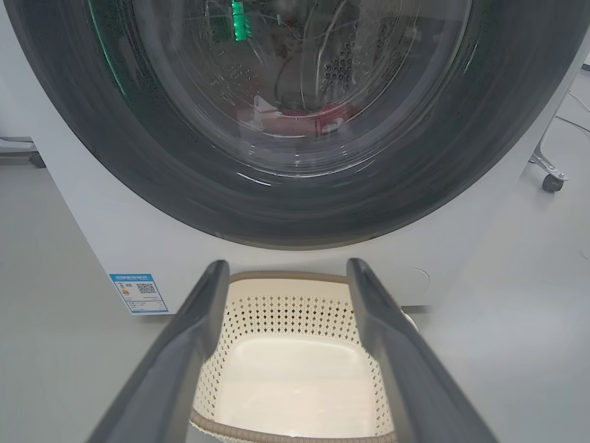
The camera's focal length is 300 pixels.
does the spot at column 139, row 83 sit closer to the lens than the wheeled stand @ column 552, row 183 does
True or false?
True.
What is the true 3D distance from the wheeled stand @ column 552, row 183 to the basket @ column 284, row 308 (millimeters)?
Approx. 934 mm.
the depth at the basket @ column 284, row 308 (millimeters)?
Approx. 458 mm.
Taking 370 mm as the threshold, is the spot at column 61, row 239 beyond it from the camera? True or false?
True.
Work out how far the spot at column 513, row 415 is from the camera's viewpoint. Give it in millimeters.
Approx. 422 mm.
